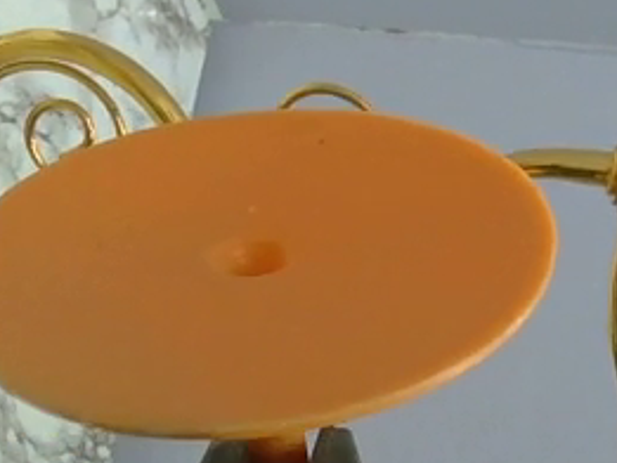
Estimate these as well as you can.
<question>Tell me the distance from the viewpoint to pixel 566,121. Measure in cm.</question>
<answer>80.6 cm</answer>
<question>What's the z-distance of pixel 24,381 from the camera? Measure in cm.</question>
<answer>9.7 cm</answer>
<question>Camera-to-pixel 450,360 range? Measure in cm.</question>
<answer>9.7 cm</answer>
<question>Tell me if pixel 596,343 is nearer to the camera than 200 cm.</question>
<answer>Yes</answer>
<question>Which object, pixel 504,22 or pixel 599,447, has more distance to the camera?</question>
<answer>Pixel 504,22</answer>
